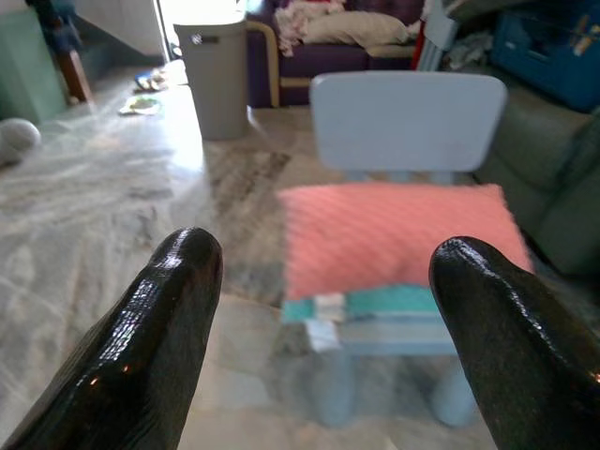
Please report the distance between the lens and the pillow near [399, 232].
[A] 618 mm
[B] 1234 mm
[A] 618 mm

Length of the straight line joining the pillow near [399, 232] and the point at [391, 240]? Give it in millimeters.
19 mm.

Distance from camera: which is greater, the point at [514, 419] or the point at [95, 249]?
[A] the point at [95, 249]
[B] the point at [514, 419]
[A] the point at [95, 249]

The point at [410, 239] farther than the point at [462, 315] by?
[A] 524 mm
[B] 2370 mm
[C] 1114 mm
[A] 524 mm

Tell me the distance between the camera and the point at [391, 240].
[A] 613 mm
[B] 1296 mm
[A] 613 mm

